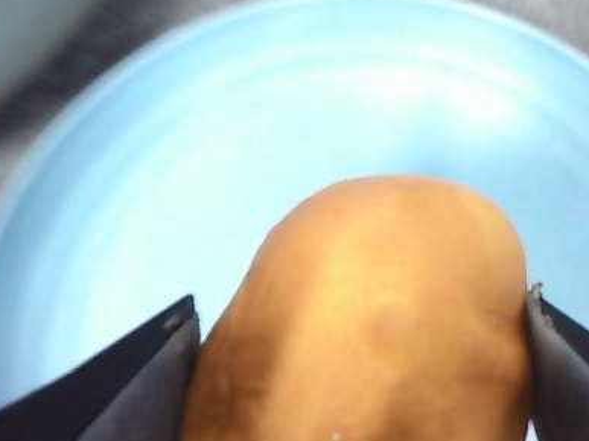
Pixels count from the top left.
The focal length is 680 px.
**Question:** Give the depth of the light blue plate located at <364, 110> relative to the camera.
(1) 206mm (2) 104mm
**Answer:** 1

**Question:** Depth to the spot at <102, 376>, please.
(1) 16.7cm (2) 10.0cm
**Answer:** 2

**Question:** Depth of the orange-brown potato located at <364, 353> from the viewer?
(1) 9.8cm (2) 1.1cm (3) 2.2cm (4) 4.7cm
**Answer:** 1

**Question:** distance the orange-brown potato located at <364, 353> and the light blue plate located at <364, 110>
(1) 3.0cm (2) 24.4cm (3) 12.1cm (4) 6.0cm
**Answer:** 3

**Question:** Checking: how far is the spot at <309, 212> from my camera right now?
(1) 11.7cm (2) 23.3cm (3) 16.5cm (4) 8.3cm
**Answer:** 1

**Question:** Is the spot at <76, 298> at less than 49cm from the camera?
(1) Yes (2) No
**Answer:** 1

